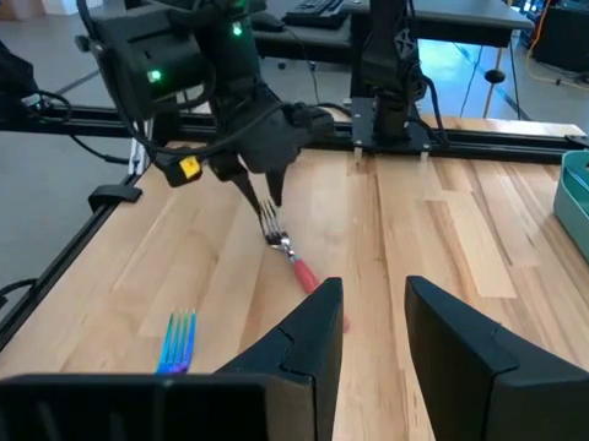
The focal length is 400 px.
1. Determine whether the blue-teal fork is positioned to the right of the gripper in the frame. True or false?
False.
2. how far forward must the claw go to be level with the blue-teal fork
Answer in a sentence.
Measured along the approach axis, the fingertips are short of the blue-teal fork by 7.8 inches.
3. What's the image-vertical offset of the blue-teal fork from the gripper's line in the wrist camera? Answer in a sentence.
In the wrist camera image, the vertical offset of the blue-teal fork from the gripper's pointing line is 6.2 inches down.
